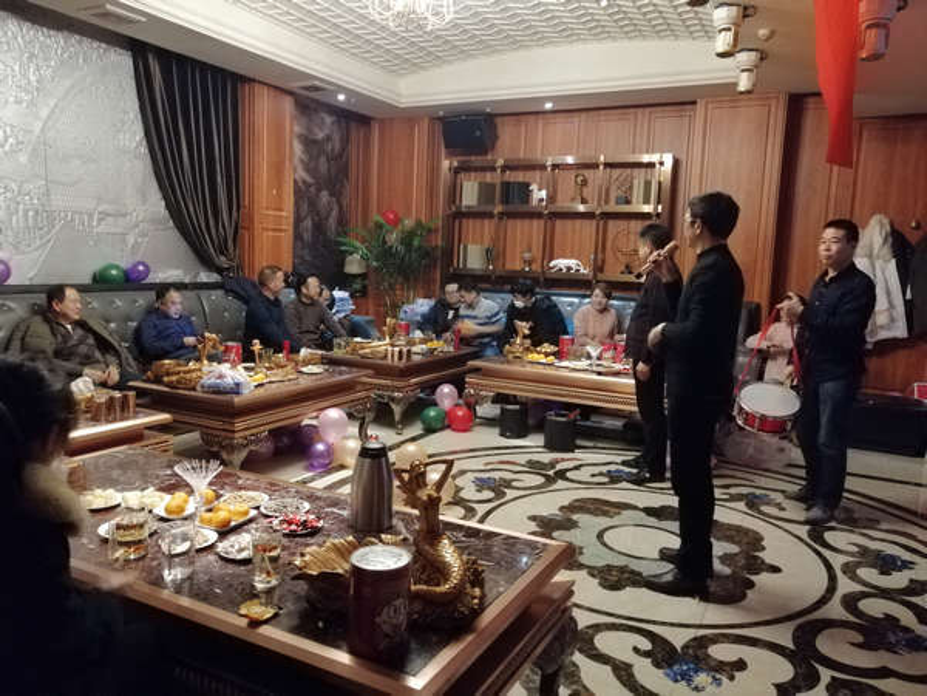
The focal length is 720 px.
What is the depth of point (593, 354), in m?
5.68
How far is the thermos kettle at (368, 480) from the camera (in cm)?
236.0
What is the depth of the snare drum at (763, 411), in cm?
420.0
